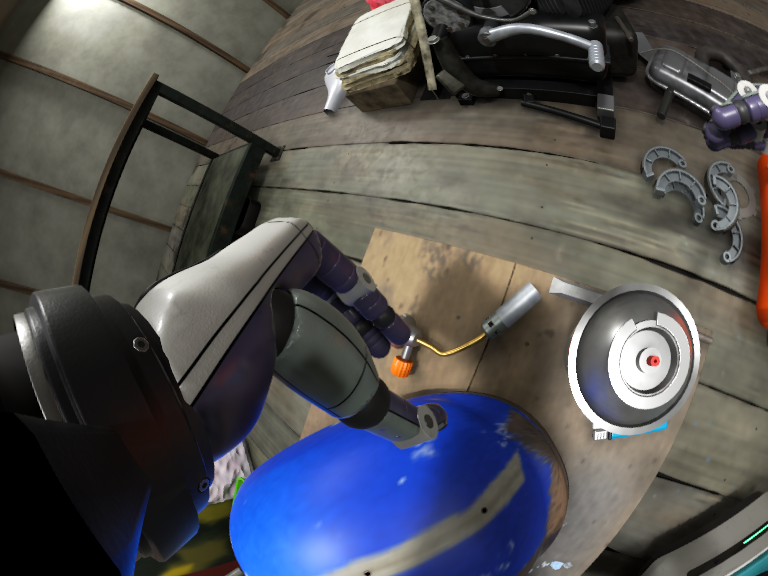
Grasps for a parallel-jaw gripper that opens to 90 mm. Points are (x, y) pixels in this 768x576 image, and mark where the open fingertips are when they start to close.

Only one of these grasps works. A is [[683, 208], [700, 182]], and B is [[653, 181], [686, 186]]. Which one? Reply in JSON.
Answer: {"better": "A", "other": "finger_hits_object"}

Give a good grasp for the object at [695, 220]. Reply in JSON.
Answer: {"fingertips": [[685, 211], [709, 225]]}

